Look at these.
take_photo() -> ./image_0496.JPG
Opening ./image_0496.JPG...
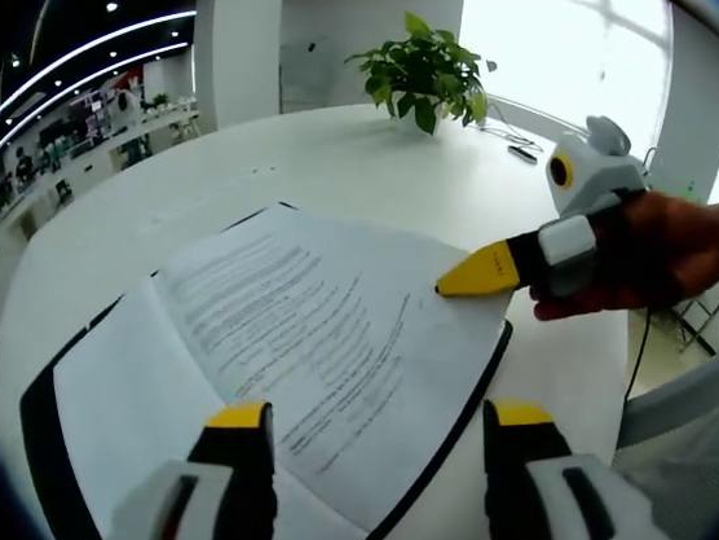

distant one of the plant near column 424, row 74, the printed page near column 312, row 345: The plant.
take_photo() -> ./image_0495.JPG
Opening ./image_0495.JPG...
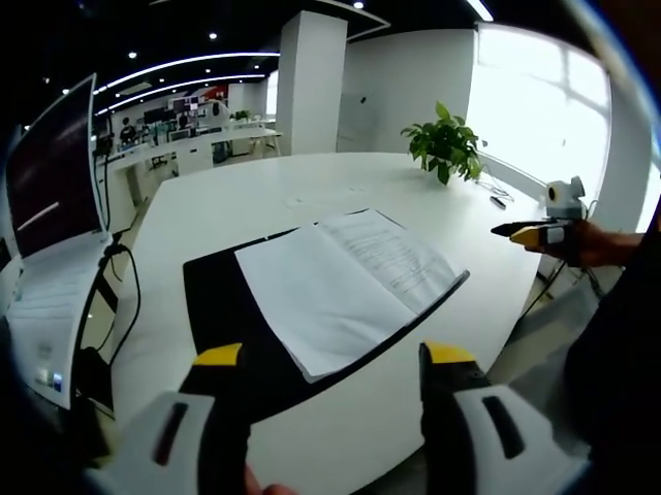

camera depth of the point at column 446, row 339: 271 mm.
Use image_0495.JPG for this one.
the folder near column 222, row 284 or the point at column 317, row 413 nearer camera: The point at column 317, row 413.
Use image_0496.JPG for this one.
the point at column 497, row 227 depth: 337 mm.
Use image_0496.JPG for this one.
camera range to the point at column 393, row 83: 594 mm.
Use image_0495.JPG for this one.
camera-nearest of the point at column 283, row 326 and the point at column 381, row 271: The point at column 283, row 326.
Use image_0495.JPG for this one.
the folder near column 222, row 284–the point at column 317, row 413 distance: 251 mm.
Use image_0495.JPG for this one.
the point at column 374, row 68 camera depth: 2467 mm.
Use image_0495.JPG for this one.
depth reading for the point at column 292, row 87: 2204 mm.
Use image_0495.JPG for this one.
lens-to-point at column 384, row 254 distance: 415 mm.
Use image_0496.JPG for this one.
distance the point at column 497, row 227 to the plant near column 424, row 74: 497 mm.
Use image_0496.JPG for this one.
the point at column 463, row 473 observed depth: 124 mm.
